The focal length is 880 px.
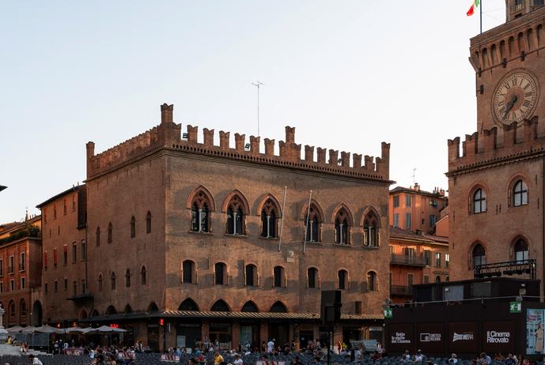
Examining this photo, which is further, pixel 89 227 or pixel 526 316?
pixel 89 227

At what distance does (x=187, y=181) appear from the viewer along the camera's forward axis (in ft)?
168

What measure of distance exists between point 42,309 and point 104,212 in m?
13.6

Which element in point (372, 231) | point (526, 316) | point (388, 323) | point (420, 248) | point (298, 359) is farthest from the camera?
point (420, 248)

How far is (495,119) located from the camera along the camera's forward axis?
5508cm

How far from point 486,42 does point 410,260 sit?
824 inches

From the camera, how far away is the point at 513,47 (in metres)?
53.9

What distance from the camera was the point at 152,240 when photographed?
167 ft

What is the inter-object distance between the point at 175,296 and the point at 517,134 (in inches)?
836

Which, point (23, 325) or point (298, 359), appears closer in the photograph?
point (298, 359)

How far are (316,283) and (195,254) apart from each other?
31.1ft

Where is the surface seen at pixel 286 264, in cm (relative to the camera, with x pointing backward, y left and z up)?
(-5482, -88, -510)

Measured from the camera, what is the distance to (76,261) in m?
61.0

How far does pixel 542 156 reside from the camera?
157 ft

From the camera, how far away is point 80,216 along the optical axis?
60589 millimetres

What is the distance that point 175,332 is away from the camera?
49217 mm

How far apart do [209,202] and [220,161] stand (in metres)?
2.68

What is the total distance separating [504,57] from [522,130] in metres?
7.07

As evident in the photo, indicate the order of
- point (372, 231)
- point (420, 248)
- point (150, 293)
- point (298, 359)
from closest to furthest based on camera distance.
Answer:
point (298, 359), point (150, 293), point (372, 231), point (420, 248)

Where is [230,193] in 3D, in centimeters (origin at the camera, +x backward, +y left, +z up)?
(-5295, 253, -69)

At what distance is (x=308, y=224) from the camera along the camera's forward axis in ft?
185

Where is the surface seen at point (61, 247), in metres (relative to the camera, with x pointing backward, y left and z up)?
(-64.05, 15.50, -4.79)
